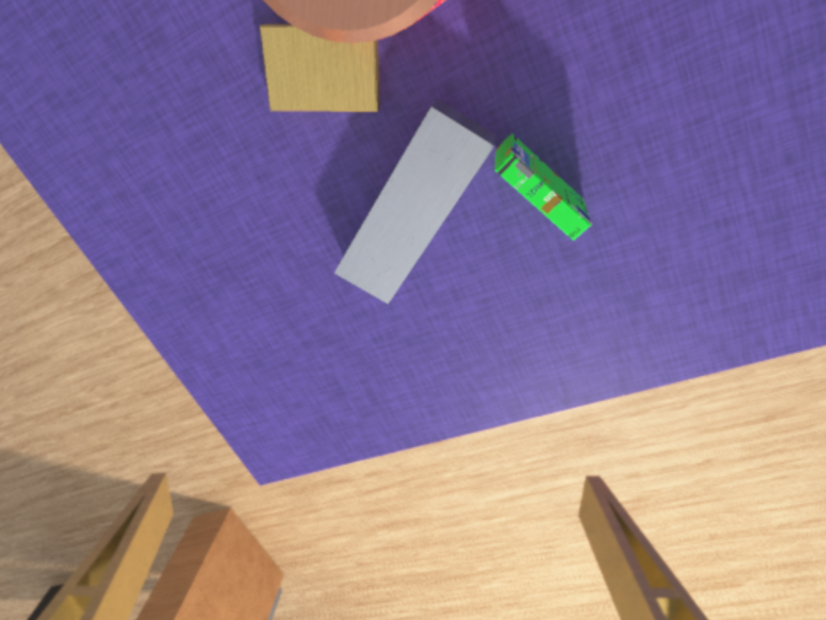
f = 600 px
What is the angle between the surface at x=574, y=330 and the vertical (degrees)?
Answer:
90
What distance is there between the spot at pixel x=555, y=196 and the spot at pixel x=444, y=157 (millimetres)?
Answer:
55
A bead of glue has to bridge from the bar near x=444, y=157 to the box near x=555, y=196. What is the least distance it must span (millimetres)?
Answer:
5
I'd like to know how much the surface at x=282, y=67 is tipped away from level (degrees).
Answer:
0
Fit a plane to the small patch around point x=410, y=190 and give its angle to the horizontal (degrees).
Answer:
0
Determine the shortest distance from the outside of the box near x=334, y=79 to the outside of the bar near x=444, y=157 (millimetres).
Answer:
21
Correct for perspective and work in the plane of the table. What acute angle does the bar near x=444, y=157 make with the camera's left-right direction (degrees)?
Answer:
60
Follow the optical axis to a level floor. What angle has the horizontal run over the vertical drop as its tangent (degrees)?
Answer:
32
